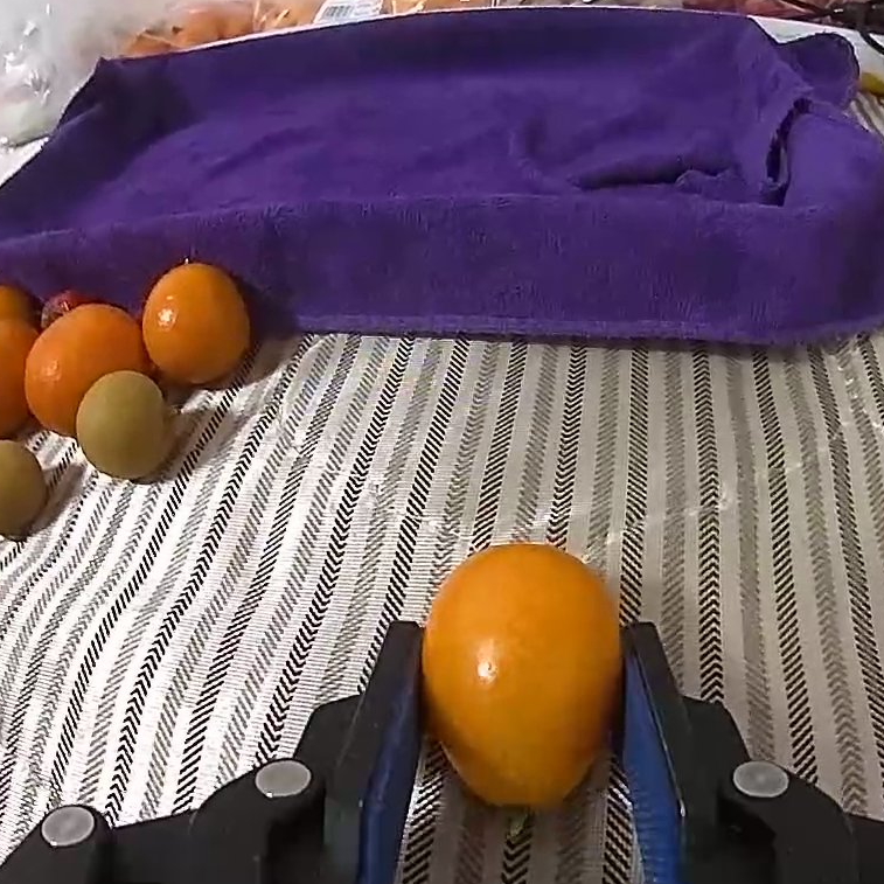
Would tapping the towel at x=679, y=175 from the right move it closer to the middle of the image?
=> Yes.
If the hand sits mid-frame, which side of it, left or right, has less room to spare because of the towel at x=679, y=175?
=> Right.
